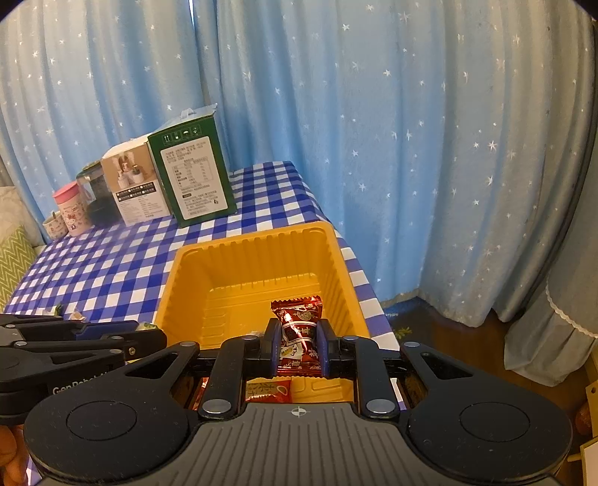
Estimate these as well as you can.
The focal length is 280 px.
The point at <62, 318> has a depth from the camera of 14.4 in.
Of the point at <377, 273> and the point at <132, 68>, the lower depth value goes to the point at <132, 68>.
Relative to the camera, the point at <107, 88> sits at a depth of 24.6 in.
